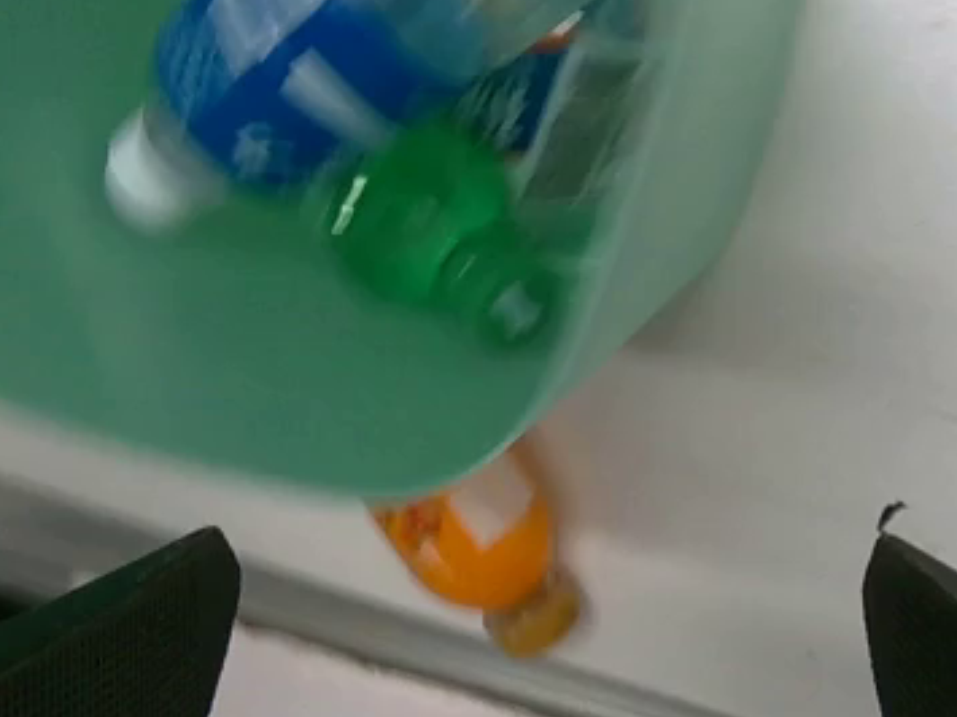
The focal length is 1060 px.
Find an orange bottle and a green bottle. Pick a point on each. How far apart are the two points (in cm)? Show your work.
Orange bottle: pixel (473, 540), depth ≈ 41.7 cm
Green bottle: pixel (419, 216), depth ≈ 32.8 cm
Offset in the image plane ≈ 10.9 cm
Depth offset = 41.7 - 32.8 = 8.9 cm
Distance = √(offset in the image plane² + depth offset²) = √(10.9² + 8.9²) = 14.1 cm
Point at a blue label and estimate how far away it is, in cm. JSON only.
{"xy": [281, 68], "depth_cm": 26.9}
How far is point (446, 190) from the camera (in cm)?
33.1
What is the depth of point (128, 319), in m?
0.26
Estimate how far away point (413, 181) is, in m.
0.33
